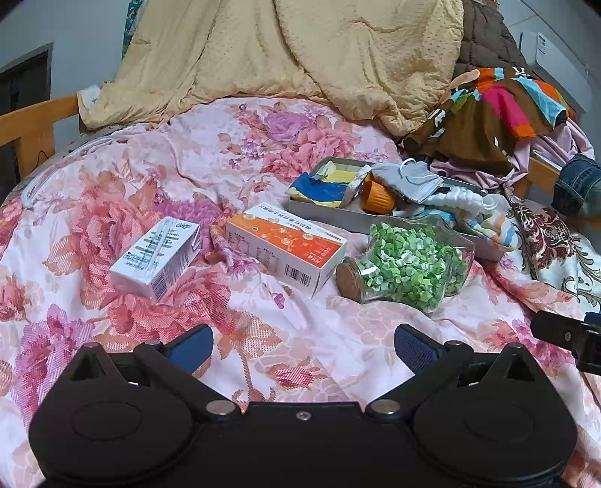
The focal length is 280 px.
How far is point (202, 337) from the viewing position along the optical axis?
0.125 m

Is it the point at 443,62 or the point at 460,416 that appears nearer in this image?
the point at 460,416

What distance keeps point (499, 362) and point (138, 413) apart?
10.6cm

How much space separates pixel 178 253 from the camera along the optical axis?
0.925ft

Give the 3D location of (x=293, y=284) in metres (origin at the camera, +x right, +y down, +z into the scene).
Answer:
(-0.011, 0.027, 0.309)

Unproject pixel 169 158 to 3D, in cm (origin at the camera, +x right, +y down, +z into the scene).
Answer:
(-26.6, -20.1, 48.4)

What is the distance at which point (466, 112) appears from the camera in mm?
554

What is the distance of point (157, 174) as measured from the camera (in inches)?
14.42

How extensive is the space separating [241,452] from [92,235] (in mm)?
289

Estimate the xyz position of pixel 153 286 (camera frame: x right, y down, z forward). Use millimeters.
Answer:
(-143, 25, 239)

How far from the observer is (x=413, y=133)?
0.656 meters

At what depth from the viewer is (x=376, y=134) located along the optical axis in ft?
2.385

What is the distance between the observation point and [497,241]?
33.1 cm

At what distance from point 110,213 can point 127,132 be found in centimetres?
35.2

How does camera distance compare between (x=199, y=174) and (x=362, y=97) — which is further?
(x=362, y=97)

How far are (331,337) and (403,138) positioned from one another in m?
0.701

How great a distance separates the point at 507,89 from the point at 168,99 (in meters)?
0.929

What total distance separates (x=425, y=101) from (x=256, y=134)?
499 millimetres

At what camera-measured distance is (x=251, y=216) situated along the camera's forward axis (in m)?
0.339

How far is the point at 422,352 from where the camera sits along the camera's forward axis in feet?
0.362

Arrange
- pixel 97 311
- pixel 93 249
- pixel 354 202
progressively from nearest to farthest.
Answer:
1. pixel 97 311
2. pixel 93 249
3. pixel 354 202

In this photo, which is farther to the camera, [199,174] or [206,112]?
[206,112]

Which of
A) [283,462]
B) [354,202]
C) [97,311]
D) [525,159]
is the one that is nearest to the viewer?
[283,462]
